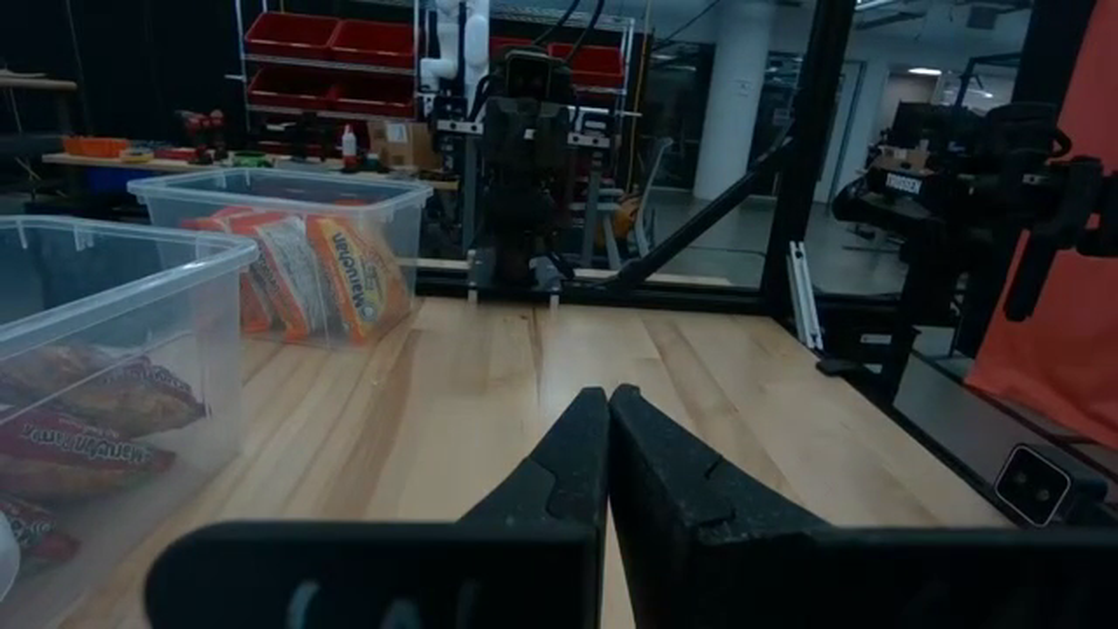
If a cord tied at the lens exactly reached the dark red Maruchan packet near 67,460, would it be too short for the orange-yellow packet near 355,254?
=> yes
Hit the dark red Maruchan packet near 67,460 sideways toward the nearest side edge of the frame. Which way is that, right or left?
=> left
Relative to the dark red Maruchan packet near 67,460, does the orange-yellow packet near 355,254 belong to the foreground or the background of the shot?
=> the background
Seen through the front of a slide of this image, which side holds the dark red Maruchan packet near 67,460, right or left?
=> left
